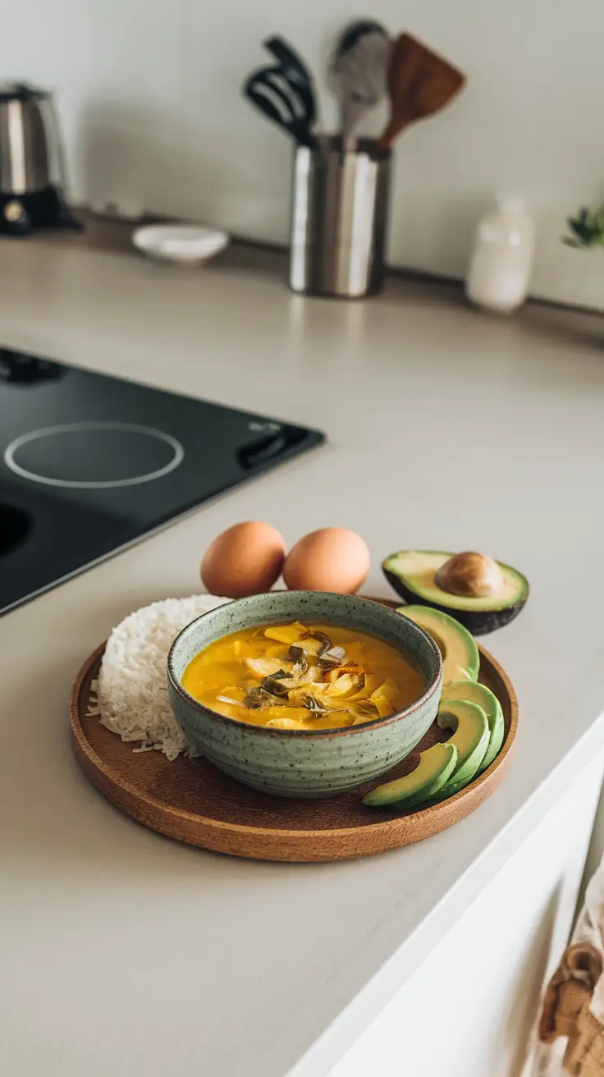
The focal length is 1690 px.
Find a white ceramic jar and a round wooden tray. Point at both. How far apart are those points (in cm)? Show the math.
White ceramic jar: pixel (502, 256), depth ~ 177.0 cm
Round wooden tray: pixel (264, 814), depth ~ 99.3 cm
Difference across the image ~ 51.1 cm
Depth difference = 177.0 - 99.3 = 77.7 cm
Straight-line distance = sqrt(difference across the image**2 + depth difference**2) = sqrt(51.1**2 + 77.7**2) = 93.0 cm
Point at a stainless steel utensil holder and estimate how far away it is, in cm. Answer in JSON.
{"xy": [339, 217], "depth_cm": 178.3}
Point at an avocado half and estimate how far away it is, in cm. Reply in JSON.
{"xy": [459, 607], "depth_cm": 113.2}
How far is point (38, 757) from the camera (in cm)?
104.4
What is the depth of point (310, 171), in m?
1.769
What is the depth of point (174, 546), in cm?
125.2
